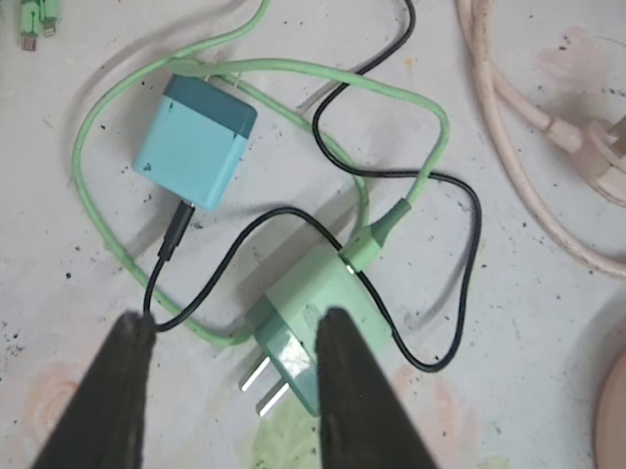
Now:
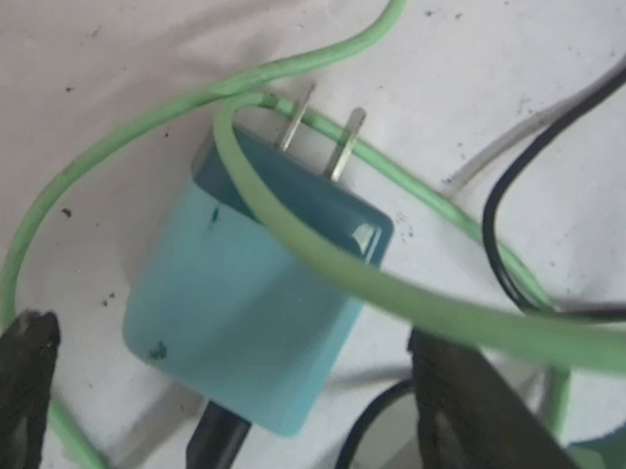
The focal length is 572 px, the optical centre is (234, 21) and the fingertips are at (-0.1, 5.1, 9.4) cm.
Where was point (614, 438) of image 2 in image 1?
[380, 221]
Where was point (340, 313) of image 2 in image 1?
[233, 144]
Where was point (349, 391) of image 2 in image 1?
[246, 215]
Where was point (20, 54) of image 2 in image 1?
[78, 50]
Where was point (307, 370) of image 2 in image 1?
[218, 174]
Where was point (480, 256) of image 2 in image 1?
[312, 141]
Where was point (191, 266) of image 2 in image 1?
[162, 129]
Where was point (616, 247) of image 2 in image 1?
[394, 140]
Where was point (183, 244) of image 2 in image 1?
[157, 121]
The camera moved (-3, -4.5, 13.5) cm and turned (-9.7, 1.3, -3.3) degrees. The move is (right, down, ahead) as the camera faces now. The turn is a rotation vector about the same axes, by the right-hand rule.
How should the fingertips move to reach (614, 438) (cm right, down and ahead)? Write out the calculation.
In image 1: (380, 221)
Lens distortion: small
Without the rotation = (380, 221) rotated by (9.7, -1.3, 3.3) degrees = (352, 124)
Shift in y = 124 - 438 = -314 px
Pixels from centre = 124 - 21 = 103 px
Depth = (focal length · move down - pixels from centre · move ahead) / shift = (572 · (-4.5) - 103 · 13.5) / (-314) = (-2574 - 1390.5) / (-314) = -3964.5 / (-314) = 12.6 cm
Right of the camera ≈ 8.4 cm
Down from the camera ≈ 8.6 cm
From the fingertips = (right, down, depth) - fingertips = (8.4, 8.6, 12.6) - (-0.1, 5.1, 9.4) = (8.5, 3.5, 3.2) cm
Is that point where the fingertips would close? no
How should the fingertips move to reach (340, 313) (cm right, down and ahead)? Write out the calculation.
In image 1: (233, 144)
Lens distortion: small
Without the rotation = (233, 144) rotated by (9.7, -1.3, 3.3) degrees = (216, 45)
Shift in y = 45 - 313 = -268 px
Pixels from centre = 45 - 21 = 24 px
Depth = (focal length · move down - pixels from centre · move ahead) / shift = (572 · (-4.5) - 24 · 13.5) / (-268) = (-2574 - 324) / (-268) = -2898 / (-268) = 10.8 cm
Right of the camera ≈ 2.0 cm
Down from the camera ≈ 5.2 cm
From the fingertips = (right, down, depth) - fingertips = (2.0, 5.2, 10.8) - (-0.1, 5.1, 9.4) = (2.1, 0.1, 1.4) cm
Is that point where the fingertips would close? maybe
